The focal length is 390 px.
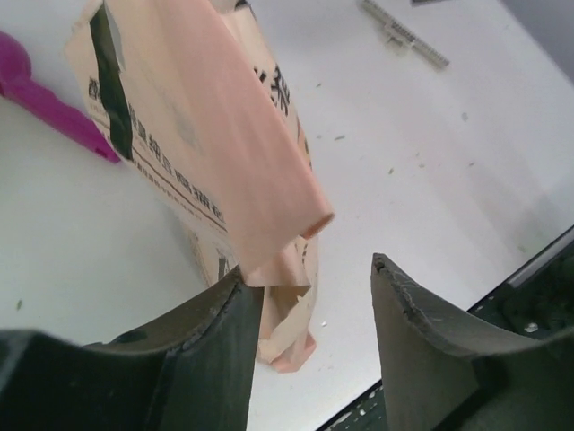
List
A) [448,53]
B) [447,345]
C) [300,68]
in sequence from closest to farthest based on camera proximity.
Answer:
[447,345], [300,68], [448,53]

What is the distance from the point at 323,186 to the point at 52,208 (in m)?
0.258

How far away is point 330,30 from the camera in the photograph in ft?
1.642

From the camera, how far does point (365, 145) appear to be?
0.444 meters

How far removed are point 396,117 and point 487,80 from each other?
0.165 meters

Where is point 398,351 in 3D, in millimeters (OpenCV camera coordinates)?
(28, 34, 94)

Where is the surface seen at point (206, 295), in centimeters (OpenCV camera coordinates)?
(-2.1, 2.1, 10.4)

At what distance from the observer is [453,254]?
16.09 inches

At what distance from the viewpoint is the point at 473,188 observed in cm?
44.4

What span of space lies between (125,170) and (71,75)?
0.125 metres

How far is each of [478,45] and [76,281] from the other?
0.582 metres

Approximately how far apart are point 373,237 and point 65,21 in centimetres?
41.2

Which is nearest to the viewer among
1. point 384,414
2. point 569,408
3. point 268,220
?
point 569,408

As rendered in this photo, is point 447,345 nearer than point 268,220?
Yes

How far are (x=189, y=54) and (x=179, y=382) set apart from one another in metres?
0.087

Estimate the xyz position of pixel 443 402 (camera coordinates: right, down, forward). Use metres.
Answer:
(0.026, 0.031, 0.060)

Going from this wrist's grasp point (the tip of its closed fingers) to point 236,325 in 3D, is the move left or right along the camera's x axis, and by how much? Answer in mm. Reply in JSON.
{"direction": "left", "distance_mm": 25}

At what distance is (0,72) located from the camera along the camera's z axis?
361mm

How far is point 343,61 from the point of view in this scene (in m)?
0.484

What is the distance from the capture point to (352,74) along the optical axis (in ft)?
1.572

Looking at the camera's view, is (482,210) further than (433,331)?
Yes

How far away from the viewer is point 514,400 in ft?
0.144

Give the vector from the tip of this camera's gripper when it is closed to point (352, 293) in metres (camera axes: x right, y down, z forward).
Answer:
(0.053, 0.058, 0.229)

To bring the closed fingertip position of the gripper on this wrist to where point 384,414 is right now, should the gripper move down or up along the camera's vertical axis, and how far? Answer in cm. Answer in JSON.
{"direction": "down", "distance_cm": 16.2}

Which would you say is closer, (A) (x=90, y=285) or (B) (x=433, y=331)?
(B) (x=433, y=331)

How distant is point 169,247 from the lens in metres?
0.371

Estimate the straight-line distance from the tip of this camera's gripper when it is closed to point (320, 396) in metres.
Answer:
0.239
